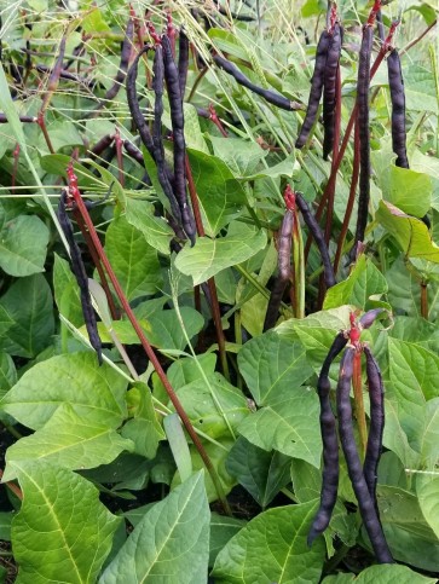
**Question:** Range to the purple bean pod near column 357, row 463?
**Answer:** roughly 77.6 centimetres

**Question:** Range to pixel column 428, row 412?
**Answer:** roughly 82.3 centimetres

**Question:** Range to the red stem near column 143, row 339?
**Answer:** roughly 90.7 centimetres

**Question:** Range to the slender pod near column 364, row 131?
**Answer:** roughly 91.1 centimetres

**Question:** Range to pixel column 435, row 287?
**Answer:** roughly 101.7 centimetres

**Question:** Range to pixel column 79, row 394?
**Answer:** roughly 96.1 centimetres

